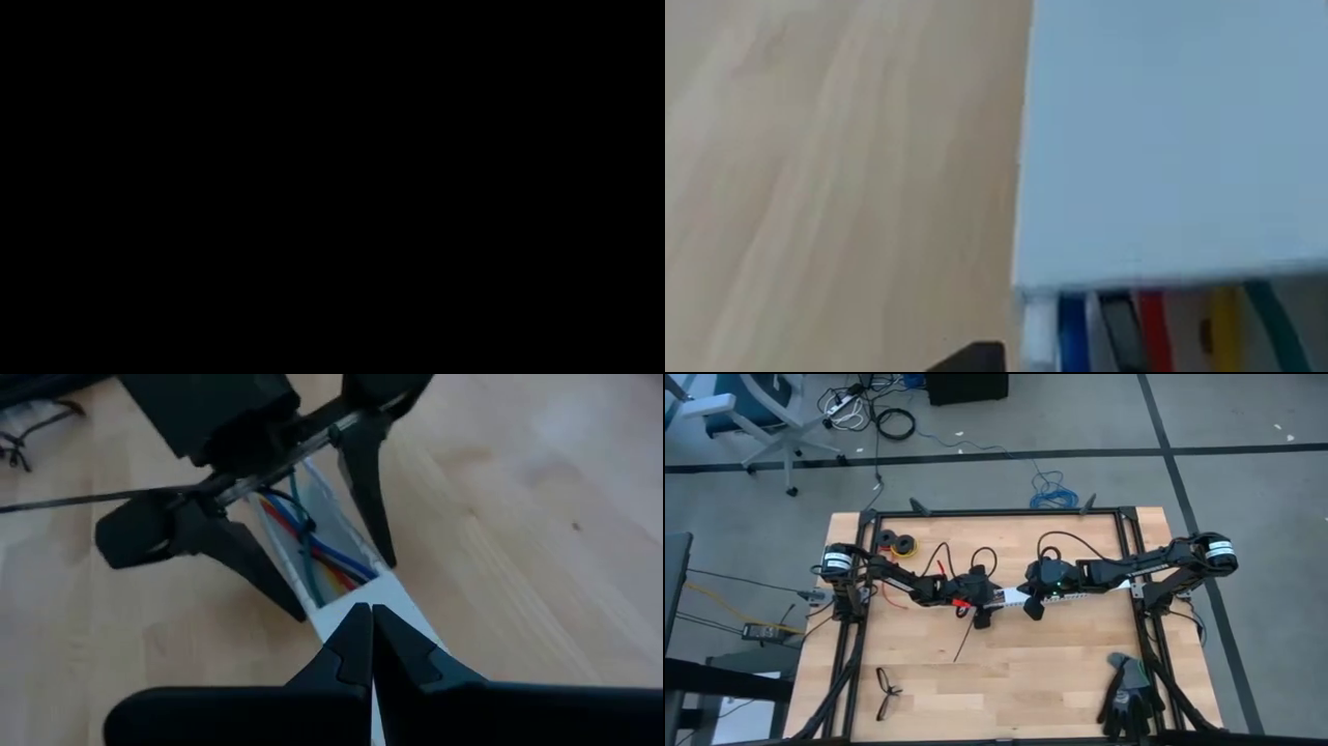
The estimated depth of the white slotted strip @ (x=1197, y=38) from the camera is 0.13 meters.
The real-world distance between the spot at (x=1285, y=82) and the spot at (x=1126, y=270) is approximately 0.04 meters.
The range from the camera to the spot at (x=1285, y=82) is 0.12 meters.
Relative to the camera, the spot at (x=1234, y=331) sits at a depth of 0.14 meters.
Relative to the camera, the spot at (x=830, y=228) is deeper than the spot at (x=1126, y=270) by 0.09 meters.
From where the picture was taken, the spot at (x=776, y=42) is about 0.24 meters away.
